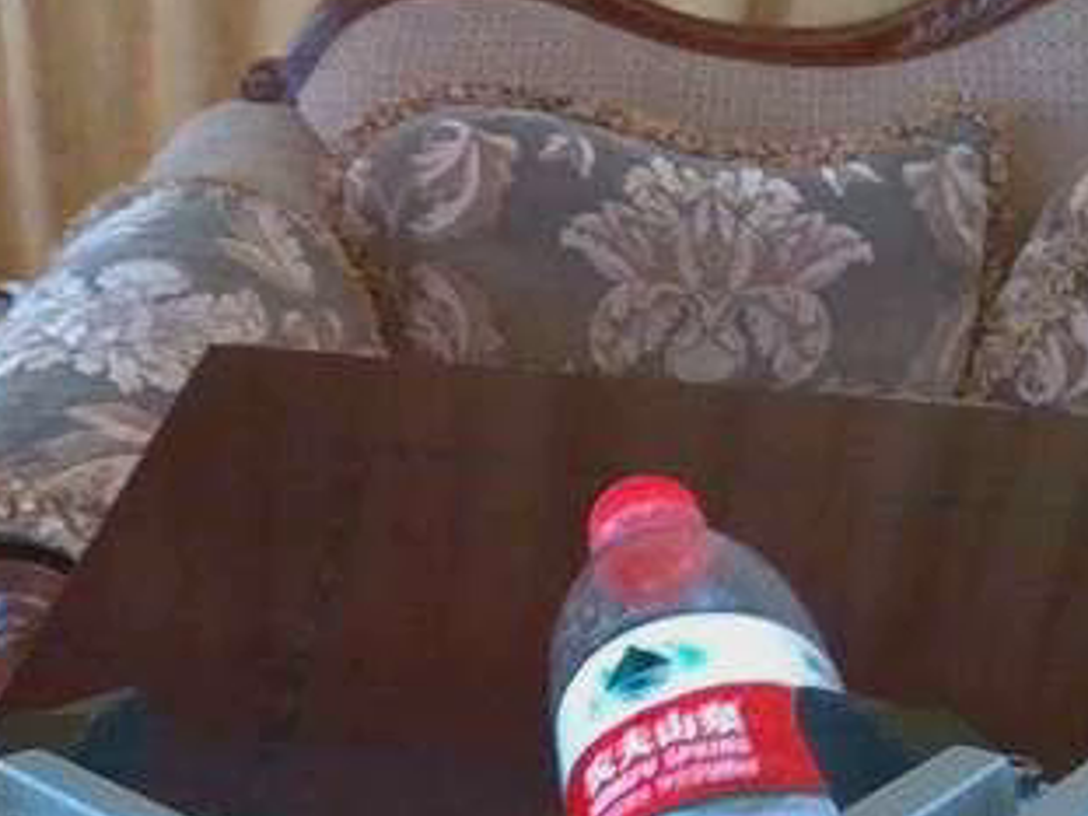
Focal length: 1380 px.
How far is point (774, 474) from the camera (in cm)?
47.6
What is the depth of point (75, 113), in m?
2.280
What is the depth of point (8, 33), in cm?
218.8
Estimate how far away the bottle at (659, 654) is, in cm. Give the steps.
Real span ~ 6.2 cm
Endpoints: (554, 654), (823, 654)
Span in pixels = 823 - 554 = 269 px
Depth = focal length * real span / span in pixels = 1380 * 6.2 / 269 = 31.8 cm
